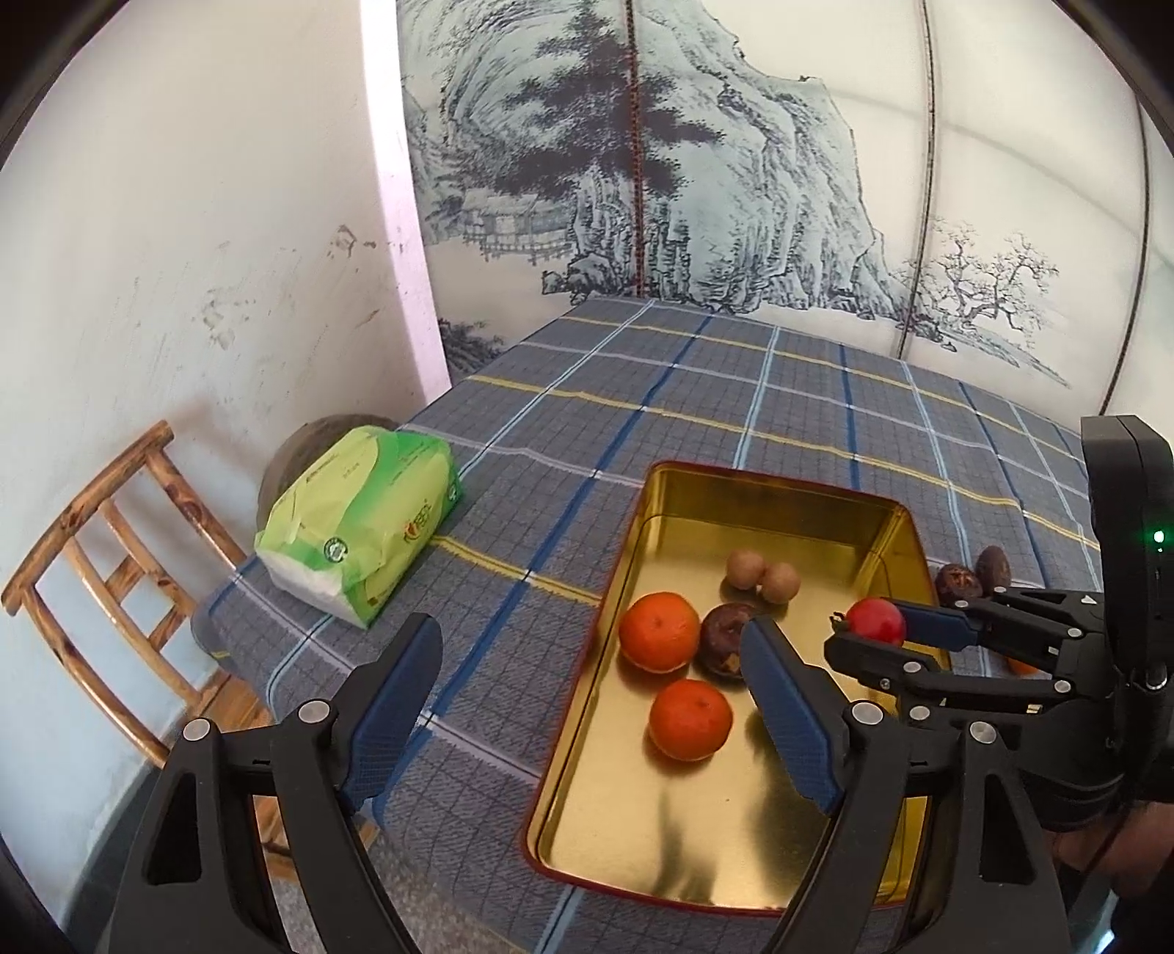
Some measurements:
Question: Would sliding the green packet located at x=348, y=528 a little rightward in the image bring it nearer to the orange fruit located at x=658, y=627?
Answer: Yes.

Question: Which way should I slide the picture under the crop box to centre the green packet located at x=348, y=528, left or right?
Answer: Right.

